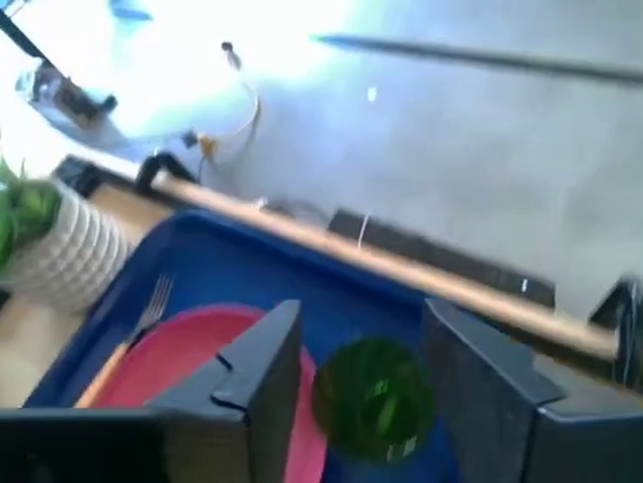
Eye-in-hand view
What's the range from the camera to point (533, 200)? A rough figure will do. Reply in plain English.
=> Its depth is about 1.4 metres.
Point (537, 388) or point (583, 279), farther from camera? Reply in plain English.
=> Probably point (583, 279).
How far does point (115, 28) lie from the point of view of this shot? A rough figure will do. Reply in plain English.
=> Point (115, 28) sits about 2.7 metres away.
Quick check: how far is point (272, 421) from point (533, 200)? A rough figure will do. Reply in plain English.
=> It's about 1.5 metres.
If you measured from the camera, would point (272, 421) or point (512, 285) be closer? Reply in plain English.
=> Point (272, 421) is in front.
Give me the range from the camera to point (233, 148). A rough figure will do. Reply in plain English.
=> 1.9 metres.
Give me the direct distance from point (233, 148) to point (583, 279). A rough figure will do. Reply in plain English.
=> It comes to 1.4 metres.
